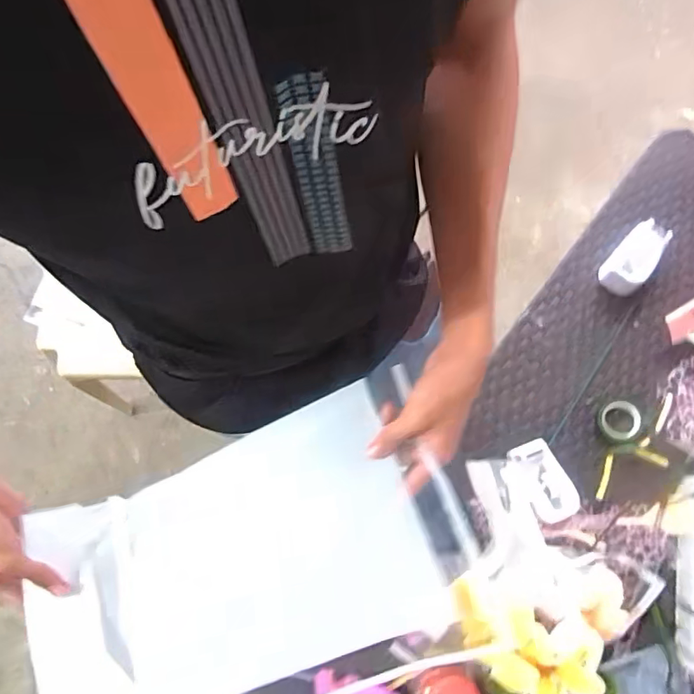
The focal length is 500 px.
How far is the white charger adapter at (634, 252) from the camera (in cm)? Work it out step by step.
Edge pixels: (662, 227), (608, 292)
Real size ≈ 12.1 cm
Apparent size = √((662 - 608)² + (292 - 227)²) = 85 px
Distance = focal length · real size / apparent size = 500 · 12.1 / 85 = 71.2 cm
